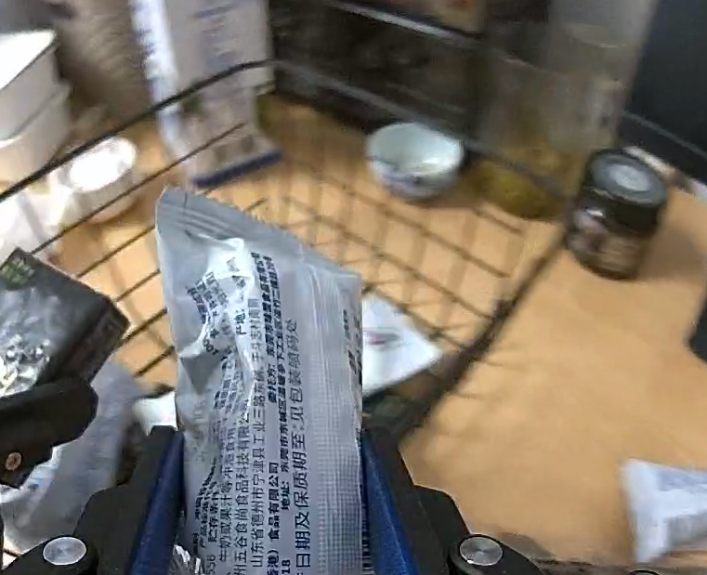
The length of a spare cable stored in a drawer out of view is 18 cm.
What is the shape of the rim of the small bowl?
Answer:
Round.
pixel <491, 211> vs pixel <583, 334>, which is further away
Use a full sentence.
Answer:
Between pixel <491, 211> and pixel <583, 334>, the one lying at greater depth is pixel <491, 211>.
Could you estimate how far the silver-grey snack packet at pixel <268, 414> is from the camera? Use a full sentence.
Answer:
The camera depth at the silver-grey snack packet at pixel <268, 414> is 10.4 centimeters.
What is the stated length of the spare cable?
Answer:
18 cm.
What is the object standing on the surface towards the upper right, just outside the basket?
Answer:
It is a dark jar with a black lid.
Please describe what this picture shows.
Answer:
A gripper holds a silver-grey packet printed with Chinese text above a tan surface, with a black wire basket, a small bowl, a dark jar and other items behind it.
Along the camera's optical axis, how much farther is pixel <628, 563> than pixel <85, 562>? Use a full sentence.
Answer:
The depth of pixel <628, 563> exceeds that of pixel <85, 562> by 17.4 centimeters.
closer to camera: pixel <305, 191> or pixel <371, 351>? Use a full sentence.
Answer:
In the comparison between pixel <305, 191> and pixel <371, 351>, the closer to the camera is pixel <371, 351>.
